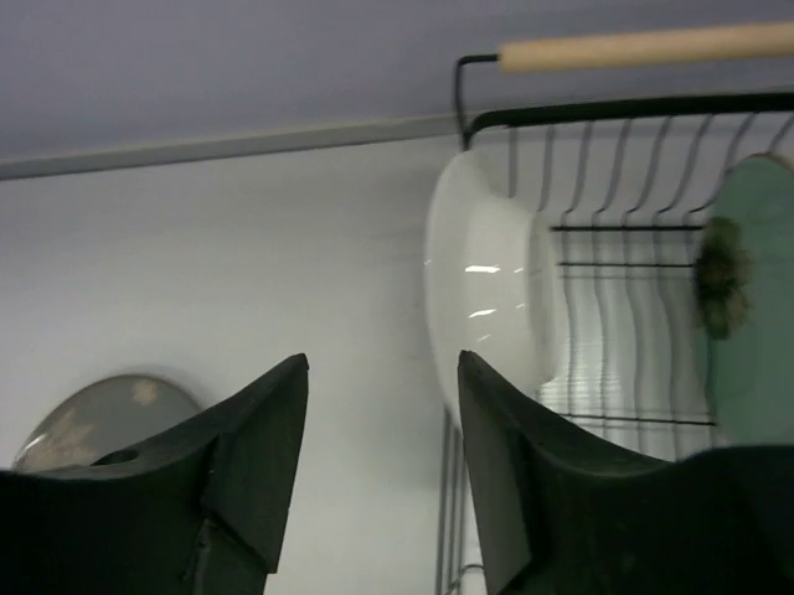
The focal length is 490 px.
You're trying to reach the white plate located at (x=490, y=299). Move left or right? Right.
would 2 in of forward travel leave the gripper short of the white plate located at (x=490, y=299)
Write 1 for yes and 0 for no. 1
